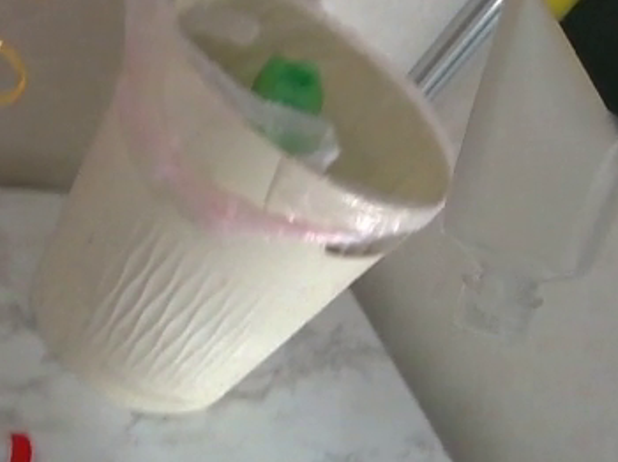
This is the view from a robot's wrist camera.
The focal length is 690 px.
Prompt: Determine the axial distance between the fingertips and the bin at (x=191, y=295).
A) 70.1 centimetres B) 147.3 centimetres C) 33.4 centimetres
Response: C

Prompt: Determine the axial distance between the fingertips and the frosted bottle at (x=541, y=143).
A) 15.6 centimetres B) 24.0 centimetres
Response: A

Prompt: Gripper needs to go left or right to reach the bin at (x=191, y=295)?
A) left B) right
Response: A

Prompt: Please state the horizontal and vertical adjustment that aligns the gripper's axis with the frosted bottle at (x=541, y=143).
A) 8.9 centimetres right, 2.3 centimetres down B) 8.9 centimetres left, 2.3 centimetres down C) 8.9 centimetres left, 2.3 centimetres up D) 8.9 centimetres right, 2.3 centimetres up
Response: A

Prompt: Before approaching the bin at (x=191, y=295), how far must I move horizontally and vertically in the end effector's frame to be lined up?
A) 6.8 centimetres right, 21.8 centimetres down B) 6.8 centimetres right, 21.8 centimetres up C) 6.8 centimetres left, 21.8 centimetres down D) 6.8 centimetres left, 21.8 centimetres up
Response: C

